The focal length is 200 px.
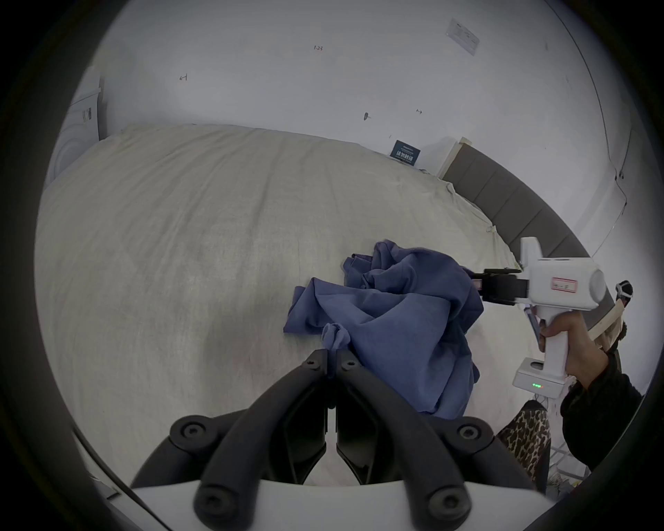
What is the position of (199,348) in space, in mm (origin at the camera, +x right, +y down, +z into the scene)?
(-136, 84, 159)

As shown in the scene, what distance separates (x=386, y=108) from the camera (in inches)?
30.94

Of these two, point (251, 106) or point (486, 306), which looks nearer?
point (486, 306)

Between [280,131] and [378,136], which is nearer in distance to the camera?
[280,131]

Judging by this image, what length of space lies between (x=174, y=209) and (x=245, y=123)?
81.3 centimetres

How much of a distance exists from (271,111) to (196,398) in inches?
42.77

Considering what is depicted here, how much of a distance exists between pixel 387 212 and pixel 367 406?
45.4cm

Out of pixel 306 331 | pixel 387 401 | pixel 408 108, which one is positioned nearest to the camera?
pixel 387 401

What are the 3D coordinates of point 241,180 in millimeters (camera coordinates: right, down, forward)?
(-192, -181, 359)

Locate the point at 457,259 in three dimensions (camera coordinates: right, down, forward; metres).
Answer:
(0.319, -0.017, 0.437)

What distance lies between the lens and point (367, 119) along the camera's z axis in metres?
0.830

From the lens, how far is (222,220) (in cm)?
27.4

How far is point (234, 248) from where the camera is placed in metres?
0.251

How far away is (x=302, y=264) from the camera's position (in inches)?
10.79

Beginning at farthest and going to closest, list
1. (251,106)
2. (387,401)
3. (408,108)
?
(408,108), (251,106), (387,401)

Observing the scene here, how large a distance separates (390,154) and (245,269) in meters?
1.103

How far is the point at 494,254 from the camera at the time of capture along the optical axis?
54.0 centimetres

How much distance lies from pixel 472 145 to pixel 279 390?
155.7cm

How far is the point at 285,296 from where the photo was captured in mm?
235

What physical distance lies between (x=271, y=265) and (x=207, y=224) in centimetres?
12.9

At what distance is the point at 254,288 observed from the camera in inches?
8.88

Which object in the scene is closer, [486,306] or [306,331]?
[306,331]

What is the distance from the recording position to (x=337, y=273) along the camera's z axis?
0.936 feet
